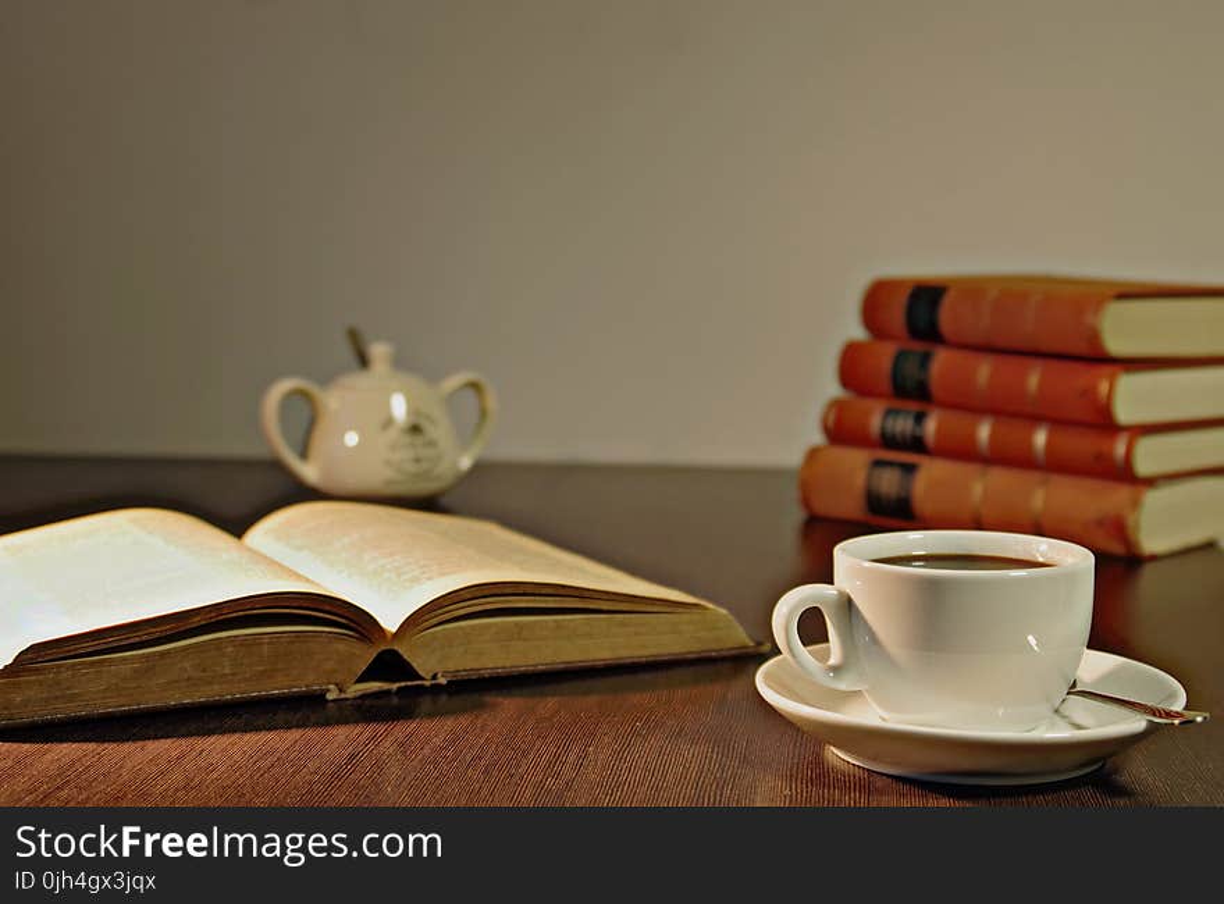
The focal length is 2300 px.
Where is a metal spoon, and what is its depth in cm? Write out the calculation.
Location: (1141, 707)
Edge pixels: (1067, 690), (1205, 721)
Span in pixels = √((1205 - 1067)² + (721 - 690)²) = 141 px
Real span ≈ 4.7 cm
Depth = focal length · real span / span in pixels = 2300 · 4.7 / 141 = 76.7 cm
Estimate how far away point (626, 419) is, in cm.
192.5
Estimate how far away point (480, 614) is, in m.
0.95
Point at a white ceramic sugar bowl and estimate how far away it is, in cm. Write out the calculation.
Location: (381, 431)
Edge pixels: (264, 431), (490, 429)
Span in pixels = √((490 - 264)² + (431 - 429)²) = 226 px
Real span ≈ 14.0 cm
Depth = focal length · real span / span in pixels = 2300 · 14.0 / 226 = 142.5 cm
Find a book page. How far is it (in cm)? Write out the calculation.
Location: (423, 557)
Edge pixels: (244, 540), (698, 602)
Span in pixels = √((698 - 244)² + (602 - 540)²) = 458 px
Real span ≈ 20.4 cm
Depth = focal length · real span / span in pixels = 2300 · 20.4 / 458 = 102.4 cm
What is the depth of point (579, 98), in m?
1.88
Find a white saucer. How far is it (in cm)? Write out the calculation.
Location: (974, 748)
Edge pixels: (761, 694), (1178, 707)
Span in pixels = √((1178 - 761)² + (707 - 694)²) = 417 px
Real span ≈ 14.2 cm
Depth = focal length · real span / span in pixels = 2300 · 14.2 / 417 = 78.3 cm
